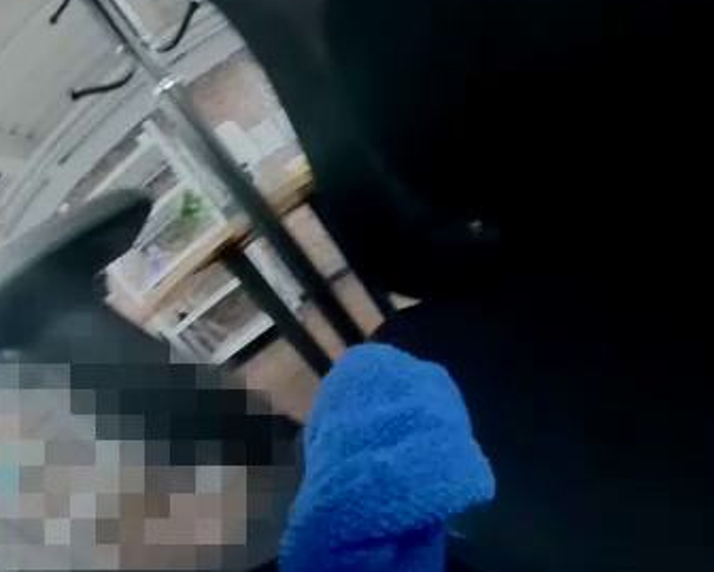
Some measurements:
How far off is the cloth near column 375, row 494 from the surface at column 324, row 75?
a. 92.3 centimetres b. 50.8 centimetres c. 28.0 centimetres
c

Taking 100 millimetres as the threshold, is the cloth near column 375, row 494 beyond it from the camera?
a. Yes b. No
b

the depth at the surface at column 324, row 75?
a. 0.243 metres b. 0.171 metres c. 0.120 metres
a

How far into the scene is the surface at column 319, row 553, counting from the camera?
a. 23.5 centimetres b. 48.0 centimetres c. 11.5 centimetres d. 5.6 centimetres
d

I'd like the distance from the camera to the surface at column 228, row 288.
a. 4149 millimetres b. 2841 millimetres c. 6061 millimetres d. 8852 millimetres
b

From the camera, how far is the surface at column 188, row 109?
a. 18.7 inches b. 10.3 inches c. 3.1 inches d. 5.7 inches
a

